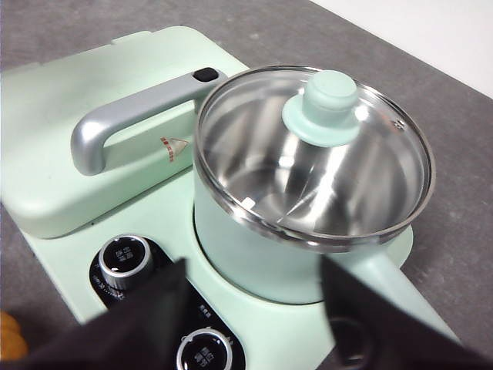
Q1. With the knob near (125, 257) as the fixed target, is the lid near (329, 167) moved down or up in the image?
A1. down

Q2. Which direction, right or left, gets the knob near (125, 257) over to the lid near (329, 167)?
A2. right

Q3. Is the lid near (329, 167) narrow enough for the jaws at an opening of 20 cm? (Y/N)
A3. Y

